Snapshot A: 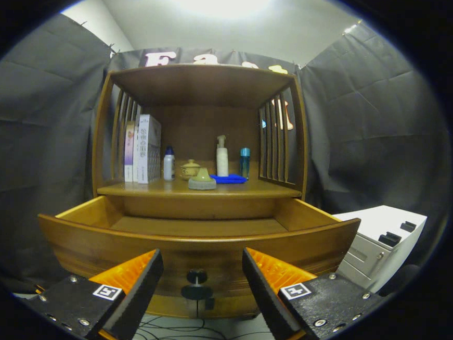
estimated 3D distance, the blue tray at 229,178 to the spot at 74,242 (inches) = 19.3
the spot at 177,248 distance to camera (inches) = 6.2
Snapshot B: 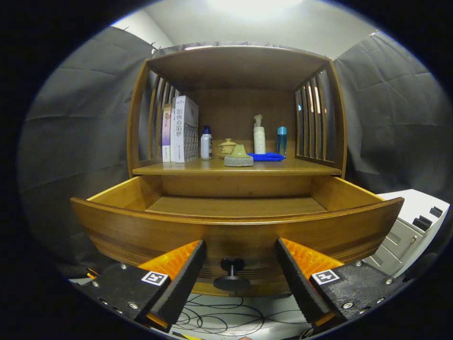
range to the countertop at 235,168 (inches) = 13.7
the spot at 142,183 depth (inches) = 14.2
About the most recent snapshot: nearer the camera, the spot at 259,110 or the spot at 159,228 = spot at 159,228
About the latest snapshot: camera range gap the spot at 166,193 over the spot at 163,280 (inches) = 16.5
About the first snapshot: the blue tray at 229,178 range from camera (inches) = 22.5
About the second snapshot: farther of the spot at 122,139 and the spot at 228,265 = spot at 122,139
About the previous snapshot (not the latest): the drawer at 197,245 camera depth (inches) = 6.3
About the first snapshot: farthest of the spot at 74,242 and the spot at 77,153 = spot at 77,153
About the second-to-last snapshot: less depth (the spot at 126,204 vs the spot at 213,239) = spot at 213,239
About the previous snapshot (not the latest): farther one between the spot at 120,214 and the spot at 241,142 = spot at 241,142
